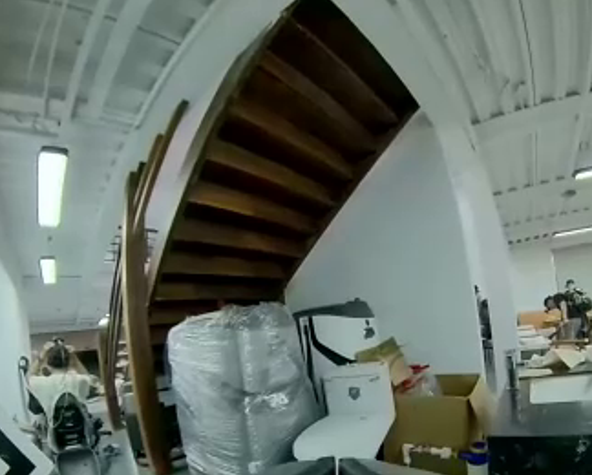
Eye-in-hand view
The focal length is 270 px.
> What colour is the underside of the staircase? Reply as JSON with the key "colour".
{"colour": "brown"}
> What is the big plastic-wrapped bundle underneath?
The stairs
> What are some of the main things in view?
Staircase, plastic-wrapped bundle, cardboard box, white chair-like object, ceiling lights
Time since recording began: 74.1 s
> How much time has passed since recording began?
74.1 s
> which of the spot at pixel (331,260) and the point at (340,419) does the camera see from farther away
spot at pixel (331,260)
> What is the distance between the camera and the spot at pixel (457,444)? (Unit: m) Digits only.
1.05
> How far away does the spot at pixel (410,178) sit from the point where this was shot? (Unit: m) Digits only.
2.31
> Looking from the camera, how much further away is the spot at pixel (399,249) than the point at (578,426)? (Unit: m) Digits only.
1.81
